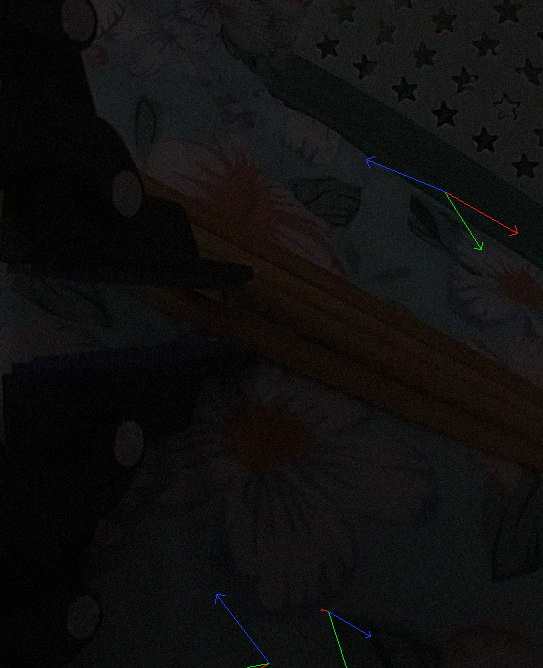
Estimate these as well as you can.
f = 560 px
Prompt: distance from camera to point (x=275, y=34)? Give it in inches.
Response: The camera is 9.5 inches from point (x=275, y=34).

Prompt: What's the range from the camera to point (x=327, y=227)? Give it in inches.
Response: Around 6.4 inches.

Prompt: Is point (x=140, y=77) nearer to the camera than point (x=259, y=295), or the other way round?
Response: Point (x=259, y=295) is closer.

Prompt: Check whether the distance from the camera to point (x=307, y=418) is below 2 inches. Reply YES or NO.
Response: NO.

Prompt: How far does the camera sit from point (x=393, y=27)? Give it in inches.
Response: The depth is 7.1 inches.

